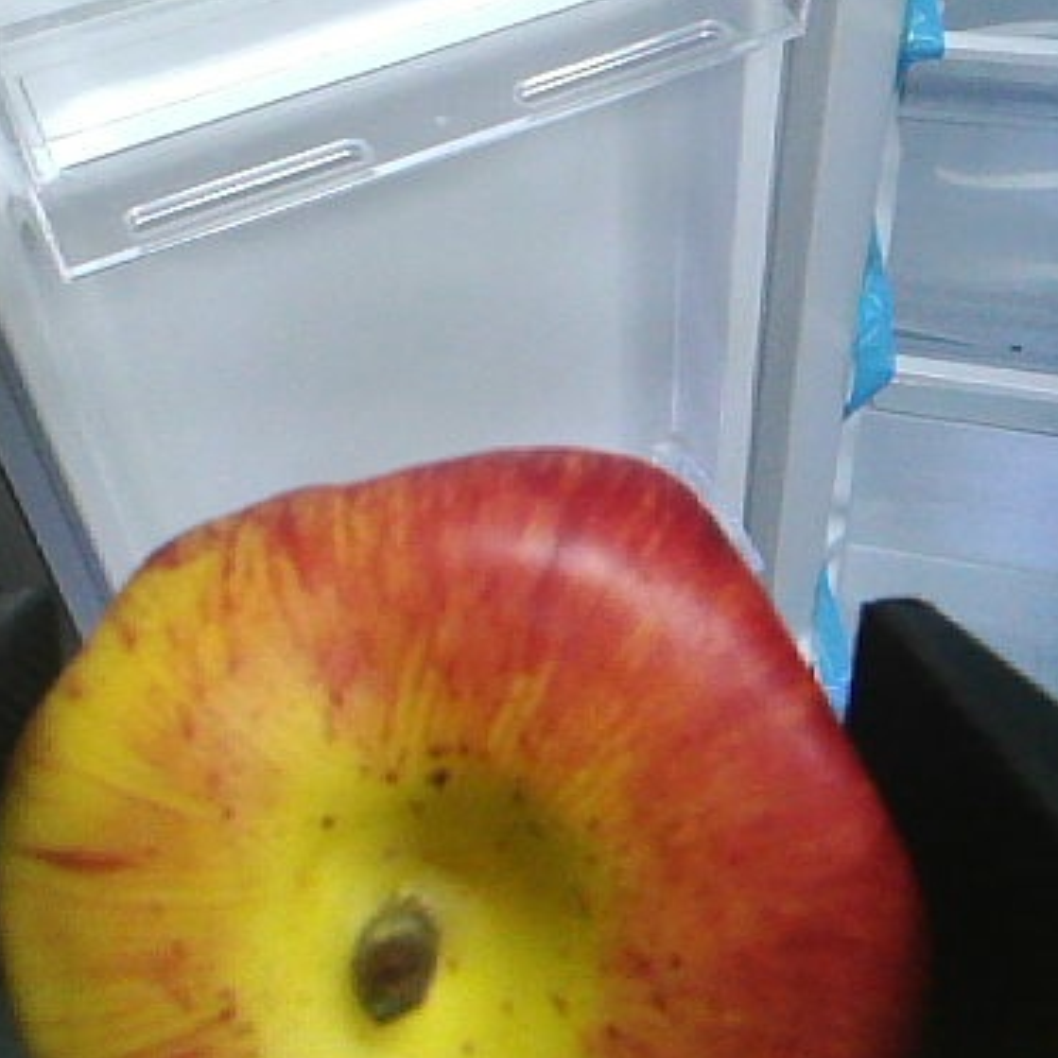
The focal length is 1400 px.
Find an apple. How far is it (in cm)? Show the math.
Position in the image: (432, 764)
Endpoints: (15, 758), (855, 758)
Span in the image = 855 - 15 = 840 px
Actual span ≈ 5.7 cm
Distance from the camera = focal length * actual span / span in the image = 1400 * 5.7 / 840 = 9.5 cm
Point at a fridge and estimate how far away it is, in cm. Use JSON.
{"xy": [829, 112], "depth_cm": 67.1}
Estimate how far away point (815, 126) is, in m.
0.656
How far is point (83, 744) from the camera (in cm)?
9.3
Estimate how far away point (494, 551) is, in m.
0.096
